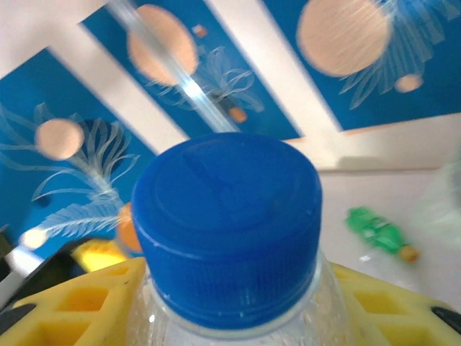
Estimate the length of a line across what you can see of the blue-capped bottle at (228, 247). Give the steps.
Actual size ≈ 4.3 cm
Opposite edges: (147, 261), (319, 233)
Apparent size = √((319 - 147)² + (261 - 233)²) = 174 px
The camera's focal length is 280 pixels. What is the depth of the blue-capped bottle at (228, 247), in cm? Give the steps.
Depth = focal length · actual size / apparent size = 280 · 4.3 / 174 = 6.9 cm
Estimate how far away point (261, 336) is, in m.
0.07
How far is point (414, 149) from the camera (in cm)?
63.4
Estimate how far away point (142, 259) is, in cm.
8.8
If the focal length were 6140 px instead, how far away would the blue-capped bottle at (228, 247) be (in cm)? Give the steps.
Depth = focal length · actual size / apparent size = 6140 · 4.3 / 174 = 151.7 cm
